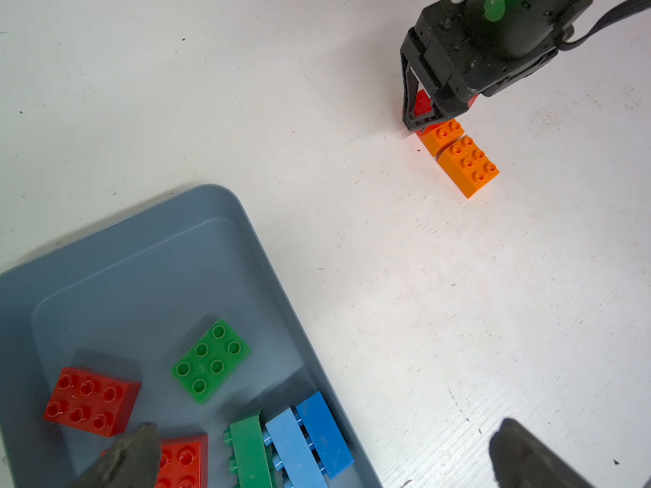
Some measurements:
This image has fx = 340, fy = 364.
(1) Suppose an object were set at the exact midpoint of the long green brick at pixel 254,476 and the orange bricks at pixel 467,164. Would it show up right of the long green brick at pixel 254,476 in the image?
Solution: yes
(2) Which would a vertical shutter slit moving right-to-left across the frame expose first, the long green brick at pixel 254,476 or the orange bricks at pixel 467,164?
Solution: the orange bricks
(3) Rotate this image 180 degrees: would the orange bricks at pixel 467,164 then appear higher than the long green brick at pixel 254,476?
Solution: no
